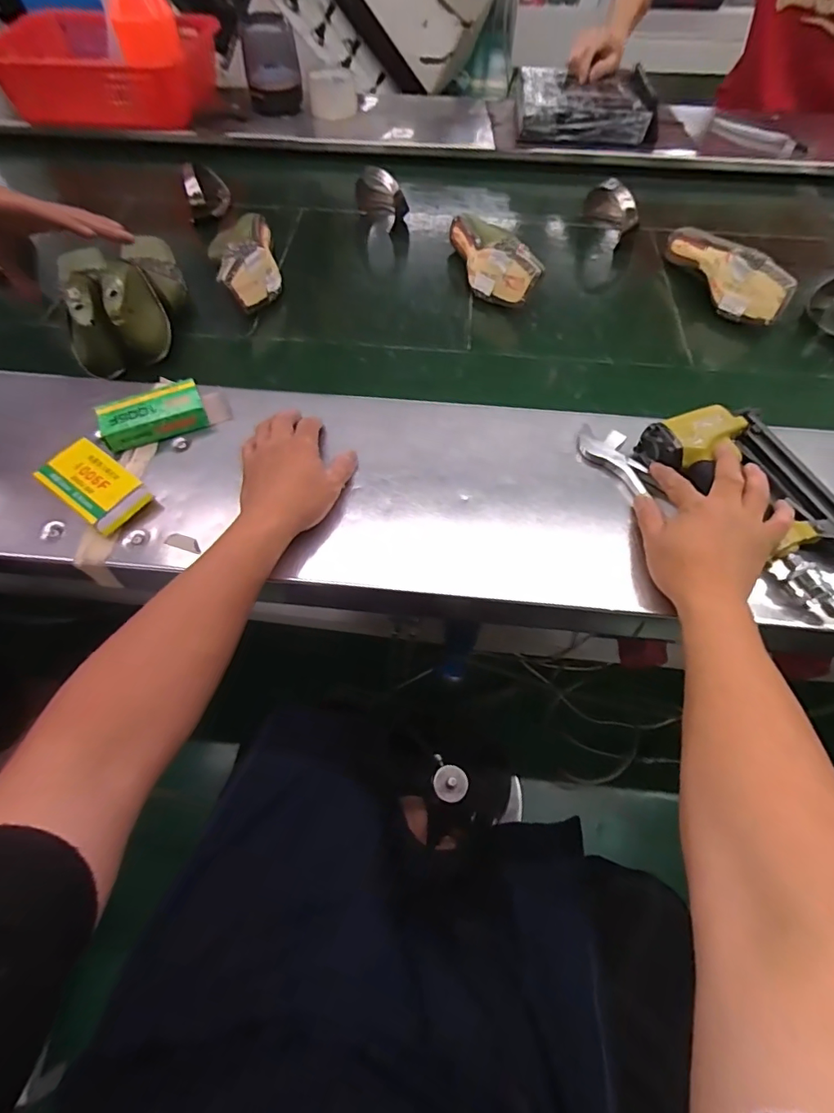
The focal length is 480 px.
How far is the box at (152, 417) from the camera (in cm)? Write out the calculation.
Edges: (97, 431), (202, 402)
True size ≈ 12.0 cm
Size in pixels = √((202 − 97)² + (431 − 402)²) = 109 px
Depth = focal length × true size ÷ size in pixels = 480 × 12.0 ÷ 109 = 52.8 cm
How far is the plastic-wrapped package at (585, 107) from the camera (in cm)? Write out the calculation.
Edges: (515, 108), (657, 107)
True size ≈ 27.3 cm
Size in pixels = √((657 − 515)² + (108 − 107)²) = 142 px
Depth = focal length × true size ÷ size in pixels = 480 × 27.3 ÷ 142 = 92.3 cm
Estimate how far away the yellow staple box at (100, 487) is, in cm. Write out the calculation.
Edges: (56, 454), (132, 518)
True size ≈ 10.1 cm
Size in pixels = √((132 − 56)² + (518 − 454)²) = 99 px
Depth = focal length × true size ÷ size in pixels = 480 × 10.1 ÷ 99 = 49.0 cm
